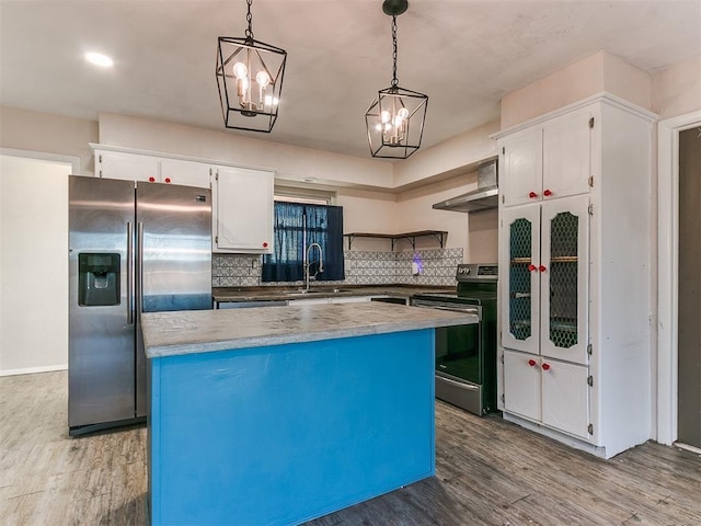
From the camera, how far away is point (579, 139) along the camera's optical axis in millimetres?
2545

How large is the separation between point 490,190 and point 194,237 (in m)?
2.54

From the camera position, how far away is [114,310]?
2924 mm

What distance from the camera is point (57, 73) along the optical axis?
111 inches

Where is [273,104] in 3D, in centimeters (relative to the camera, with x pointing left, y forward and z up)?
(35, 172, 71)

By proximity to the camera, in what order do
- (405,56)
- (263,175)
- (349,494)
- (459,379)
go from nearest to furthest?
(349,494) < (405,56) < (459,379) < (263,175)

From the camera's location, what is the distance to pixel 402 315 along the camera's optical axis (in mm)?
2045

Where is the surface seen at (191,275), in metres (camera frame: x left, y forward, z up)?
(1.32, 3.14, -0.10)

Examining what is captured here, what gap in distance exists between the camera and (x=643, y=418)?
8.84ft

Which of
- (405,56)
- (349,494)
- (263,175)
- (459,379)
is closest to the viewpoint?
(349,494)

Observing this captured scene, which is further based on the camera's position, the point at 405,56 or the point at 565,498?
the point at 405,56

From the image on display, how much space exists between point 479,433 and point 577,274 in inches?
53.3

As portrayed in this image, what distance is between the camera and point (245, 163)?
159 inches

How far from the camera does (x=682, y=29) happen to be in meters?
2.24

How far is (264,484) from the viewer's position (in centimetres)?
169

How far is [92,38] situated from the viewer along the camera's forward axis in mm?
2387

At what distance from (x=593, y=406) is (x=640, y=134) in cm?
190

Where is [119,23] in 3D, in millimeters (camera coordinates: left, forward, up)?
(1354, 2234, 1405)

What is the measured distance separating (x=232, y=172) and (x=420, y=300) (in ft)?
7.55

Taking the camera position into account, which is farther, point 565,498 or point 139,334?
point 139,334

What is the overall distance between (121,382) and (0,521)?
1150mm

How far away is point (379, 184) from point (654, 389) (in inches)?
135

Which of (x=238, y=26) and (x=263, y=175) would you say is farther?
(x=263, y=175)
